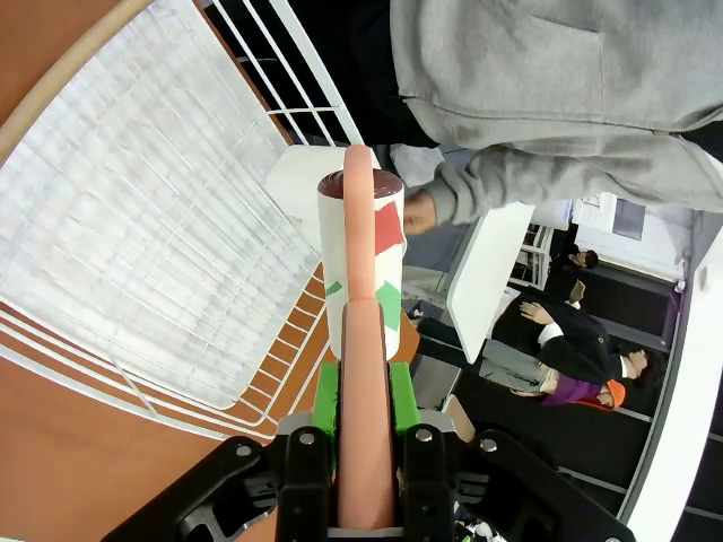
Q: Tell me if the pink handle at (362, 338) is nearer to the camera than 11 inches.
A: Yes
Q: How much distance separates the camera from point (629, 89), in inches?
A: Close to 15.2 inches.
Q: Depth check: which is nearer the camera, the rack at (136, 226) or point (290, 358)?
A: Should be the rack at (136, 226).
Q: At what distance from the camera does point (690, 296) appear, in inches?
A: Approximately 155.3 inches.
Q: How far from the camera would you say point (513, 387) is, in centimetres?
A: About 271.7 centimetres.
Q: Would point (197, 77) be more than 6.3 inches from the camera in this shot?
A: Yes
